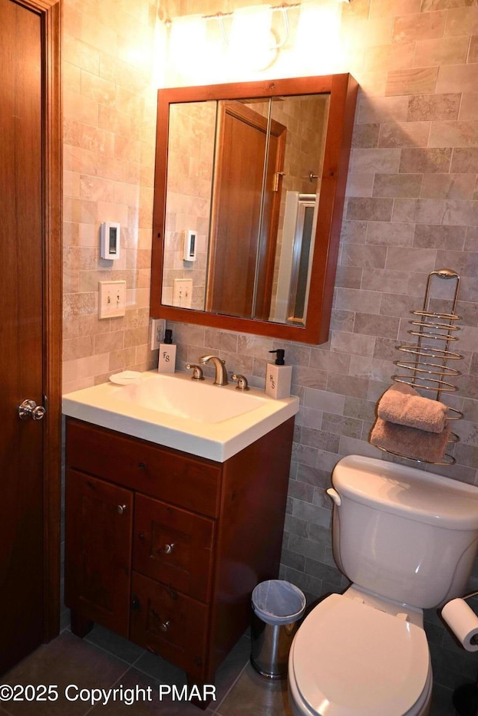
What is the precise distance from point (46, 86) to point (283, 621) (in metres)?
1.86

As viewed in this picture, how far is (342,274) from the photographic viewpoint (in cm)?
179

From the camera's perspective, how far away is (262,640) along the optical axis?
1.76 m

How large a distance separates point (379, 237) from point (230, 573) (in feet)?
4.01

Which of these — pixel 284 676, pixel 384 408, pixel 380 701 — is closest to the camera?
pixel 380 701

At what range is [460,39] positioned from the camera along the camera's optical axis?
1.51 m

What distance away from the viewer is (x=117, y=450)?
5.35 ft

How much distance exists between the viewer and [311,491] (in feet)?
6.42

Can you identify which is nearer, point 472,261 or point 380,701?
point 380,701

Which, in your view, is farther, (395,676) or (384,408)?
(384,408)

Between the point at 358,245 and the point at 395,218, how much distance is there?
148 millimetres

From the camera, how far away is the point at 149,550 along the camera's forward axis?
63.9 inches

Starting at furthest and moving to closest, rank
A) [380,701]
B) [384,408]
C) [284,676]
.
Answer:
[284,676] → [384,408] → [380,701]

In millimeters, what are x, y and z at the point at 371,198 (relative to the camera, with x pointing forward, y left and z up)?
(1705, -452, 542)

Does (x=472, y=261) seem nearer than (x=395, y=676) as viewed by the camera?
No

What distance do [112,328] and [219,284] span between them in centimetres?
45

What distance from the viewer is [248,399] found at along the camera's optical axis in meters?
1.87

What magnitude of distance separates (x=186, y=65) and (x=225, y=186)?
50cm

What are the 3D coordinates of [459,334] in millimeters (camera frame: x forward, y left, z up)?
(1631, -718, 76)

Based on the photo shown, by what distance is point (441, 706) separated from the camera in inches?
67.4

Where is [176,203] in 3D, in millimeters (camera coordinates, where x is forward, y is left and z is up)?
(1990, 249, 613)

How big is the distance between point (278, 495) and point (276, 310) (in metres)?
0.70

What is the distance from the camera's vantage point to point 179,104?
75.5 inches
